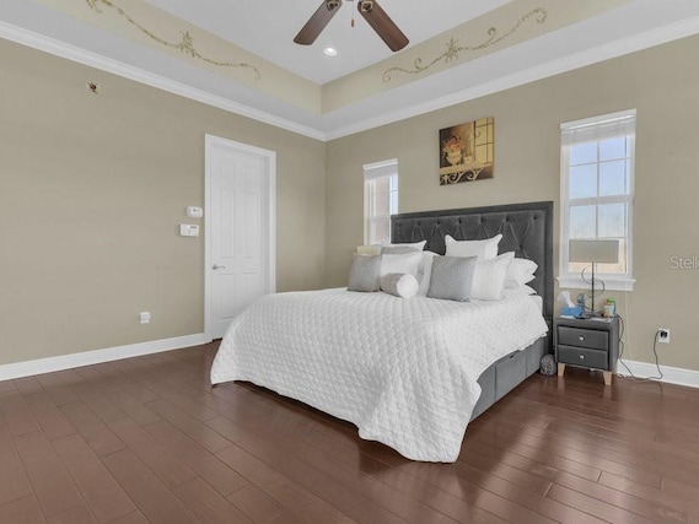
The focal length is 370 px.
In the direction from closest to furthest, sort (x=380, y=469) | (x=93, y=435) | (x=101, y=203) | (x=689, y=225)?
1. (x=380, y=469)
2. (x=93, y=435)
3. (x=689, y=225)
4. (x=101, y=203)

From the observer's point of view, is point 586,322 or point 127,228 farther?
point 127,228

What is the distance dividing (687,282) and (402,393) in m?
2.61

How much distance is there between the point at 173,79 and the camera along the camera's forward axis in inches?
155

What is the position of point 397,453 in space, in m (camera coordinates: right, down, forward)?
(0.25, 1.01, 1.96)

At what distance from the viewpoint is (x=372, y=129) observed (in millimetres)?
5050

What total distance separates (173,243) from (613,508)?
4127 millimetres

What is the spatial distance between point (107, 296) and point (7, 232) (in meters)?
0.91

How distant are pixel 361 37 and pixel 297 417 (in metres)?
3.54

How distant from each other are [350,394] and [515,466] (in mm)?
936

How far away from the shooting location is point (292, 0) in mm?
3167

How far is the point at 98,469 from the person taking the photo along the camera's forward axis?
1.81m

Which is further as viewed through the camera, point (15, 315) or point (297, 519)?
point (15, 315)

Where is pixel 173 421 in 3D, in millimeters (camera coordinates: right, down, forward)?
(-1098, 998, 2335)

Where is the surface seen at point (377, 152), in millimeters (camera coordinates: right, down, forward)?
(378, -1461, 4987)

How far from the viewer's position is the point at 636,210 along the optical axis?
3133mm

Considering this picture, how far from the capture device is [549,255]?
3524 millimetres

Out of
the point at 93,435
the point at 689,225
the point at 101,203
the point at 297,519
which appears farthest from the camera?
the point at 101,203

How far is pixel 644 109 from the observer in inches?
122

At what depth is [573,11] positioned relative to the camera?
294 cm

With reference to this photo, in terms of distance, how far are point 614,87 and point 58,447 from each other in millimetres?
4776

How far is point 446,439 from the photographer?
6.07ft

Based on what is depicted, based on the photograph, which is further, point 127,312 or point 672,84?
point 127,312
